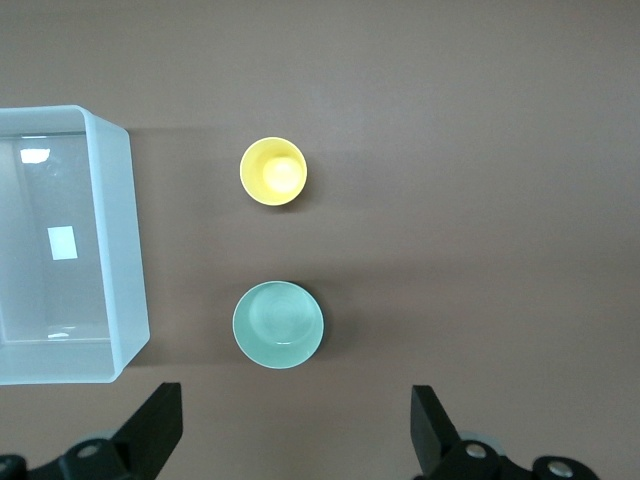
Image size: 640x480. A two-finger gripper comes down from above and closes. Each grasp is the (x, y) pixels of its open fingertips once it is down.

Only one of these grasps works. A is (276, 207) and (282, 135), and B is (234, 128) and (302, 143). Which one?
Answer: A

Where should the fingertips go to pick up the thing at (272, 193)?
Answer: [[274, 207], [276, 135]]

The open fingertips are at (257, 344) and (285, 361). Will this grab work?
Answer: No

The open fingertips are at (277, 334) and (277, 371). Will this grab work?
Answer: Yes

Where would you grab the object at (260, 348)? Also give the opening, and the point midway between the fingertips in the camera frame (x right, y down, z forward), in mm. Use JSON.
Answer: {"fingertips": [[301, 330], [326, 339]], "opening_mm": 38, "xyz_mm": [-13, 129, 551]}

